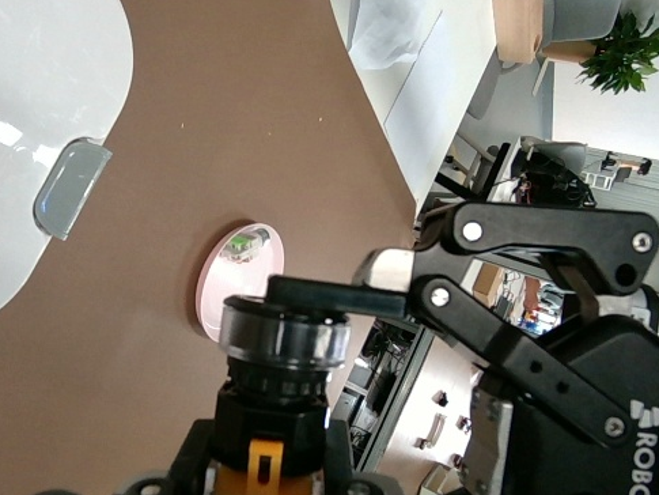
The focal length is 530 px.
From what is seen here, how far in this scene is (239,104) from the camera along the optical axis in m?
0.654

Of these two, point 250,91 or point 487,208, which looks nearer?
point 487,208

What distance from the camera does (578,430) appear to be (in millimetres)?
156

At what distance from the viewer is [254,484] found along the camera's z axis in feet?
0.396

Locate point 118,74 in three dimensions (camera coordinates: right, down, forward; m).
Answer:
(-0.131, -0.108, 0.323)

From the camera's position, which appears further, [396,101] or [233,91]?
[396,101]

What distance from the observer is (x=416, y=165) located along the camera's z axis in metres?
1.241

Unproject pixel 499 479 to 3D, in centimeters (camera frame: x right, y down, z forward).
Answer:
(5.0, 6.8, 15.4)

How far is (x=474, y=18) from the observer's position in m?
1.282

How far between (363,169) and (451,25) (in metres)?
0.426

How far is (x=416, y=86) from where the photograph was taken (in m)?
1.109

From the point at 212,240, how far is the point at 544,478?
57.8 centimetres

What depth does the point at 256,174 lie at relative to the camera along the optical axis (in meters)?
0.723

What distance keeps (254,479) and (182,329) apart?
0.593m

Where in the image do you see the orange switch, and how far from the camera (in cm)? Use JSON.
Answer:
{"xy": [265, 463], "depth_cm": 12.4}

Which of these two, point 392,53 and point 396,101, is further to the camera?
point 396,101

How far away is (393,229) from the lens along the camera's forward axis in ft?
4.016

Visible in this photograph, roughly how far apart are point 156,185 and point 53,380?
0.763ft
